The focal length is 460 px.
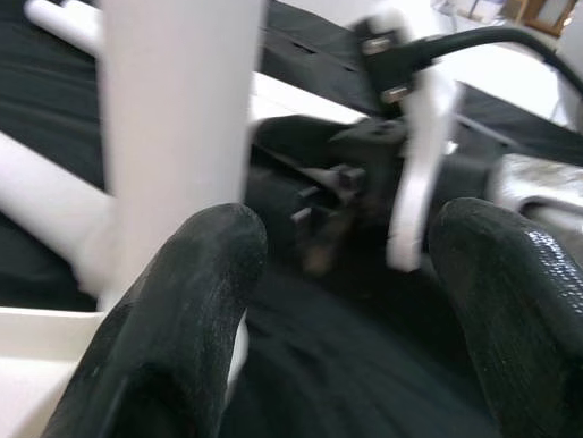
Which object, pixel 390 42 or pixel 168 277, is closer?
pixel 168 277

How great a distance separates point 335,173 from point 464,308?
0.16 m

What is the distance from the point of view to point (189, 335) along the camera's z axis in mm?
61

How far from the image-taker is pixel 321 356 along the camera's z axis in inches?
9.07

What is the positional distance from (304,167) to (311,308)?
0.08 meters

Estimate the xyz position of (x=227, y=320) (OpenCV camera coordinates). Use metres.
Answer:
(-0.010, 0.016, 0.075)

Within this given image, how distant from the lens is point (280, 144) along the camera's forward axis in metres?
0.25

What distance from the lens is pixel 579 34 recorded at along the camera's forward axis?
51.8 centimetres

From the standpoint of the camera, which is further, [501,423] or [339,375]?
[339,375]

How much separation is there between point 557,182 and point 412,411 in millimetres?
122

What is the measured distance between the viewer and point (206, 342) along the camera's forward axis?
0.213 feet

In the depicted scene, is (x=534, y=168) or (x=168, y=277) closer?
(x=168, y=277)

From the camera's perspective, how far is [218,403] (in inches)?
2.86

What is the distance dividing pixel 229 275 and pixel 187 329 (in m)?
0.02

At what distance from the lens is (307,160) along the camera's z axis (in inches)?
9.64

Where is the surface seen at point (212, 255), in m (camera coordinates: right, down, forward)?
(-0.012, 0.006, 0.073)

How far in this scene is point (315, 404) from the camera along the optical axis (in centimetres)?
21.2

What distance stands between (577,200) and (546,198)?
0.01m

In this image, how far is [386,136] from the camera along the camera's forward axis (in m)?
0.21

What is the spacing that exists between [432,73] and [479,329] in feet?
0.44

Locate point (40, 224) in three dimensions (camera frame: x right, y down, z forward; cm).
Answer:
(-12.2, 0.2, 22.7)
